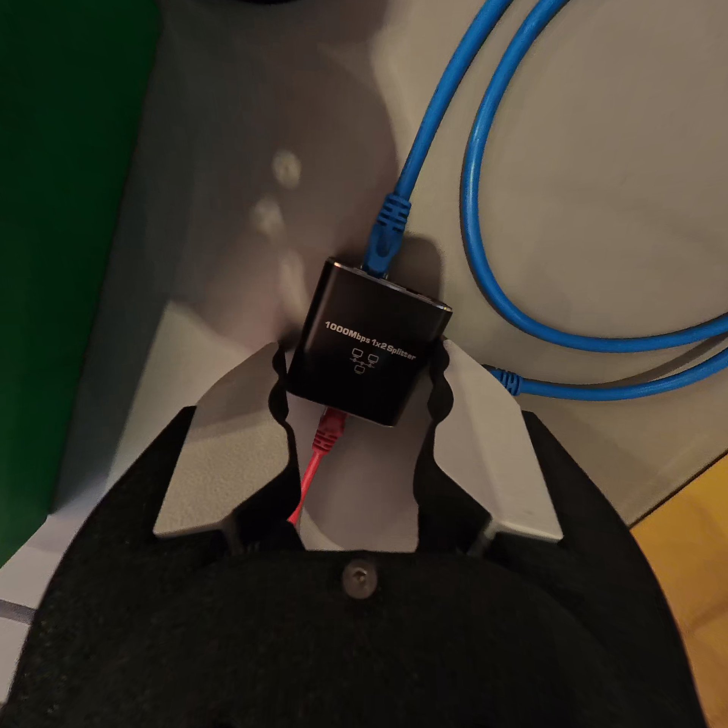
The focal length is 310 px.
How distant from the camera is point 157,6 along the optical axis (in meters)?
0.094

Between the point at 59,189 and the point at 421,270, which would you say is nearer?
the point at 59,189

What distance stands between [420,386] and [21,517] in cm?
21.4

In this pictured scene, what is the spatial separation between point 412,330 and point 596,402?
0.110 m

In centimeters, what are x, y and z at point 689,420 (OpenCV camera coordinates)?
(16.9, 3.0, 15.9)

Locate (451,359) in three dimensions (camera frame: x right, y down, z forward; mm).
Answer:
(32, -2, 112)

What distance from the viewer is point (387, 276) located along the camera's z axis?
12.6 cm

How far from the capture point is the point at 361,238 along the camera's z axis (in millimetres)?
126

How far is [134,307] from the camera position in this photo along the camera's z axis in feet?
0.452

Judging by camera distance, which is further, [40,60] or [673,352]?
[673,352]

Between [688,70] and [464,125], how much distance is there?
75 mm

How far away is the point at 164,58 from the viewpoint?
104mm

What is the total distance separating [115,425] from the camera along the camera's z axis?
0.163 metres

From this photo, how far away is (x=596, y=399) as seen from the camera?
5.69 inches

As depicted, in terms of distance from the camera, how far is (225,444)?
0.077 metres

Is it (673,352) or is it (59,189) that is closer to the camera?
(59,189)

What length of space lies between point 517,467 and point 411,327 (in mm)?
64
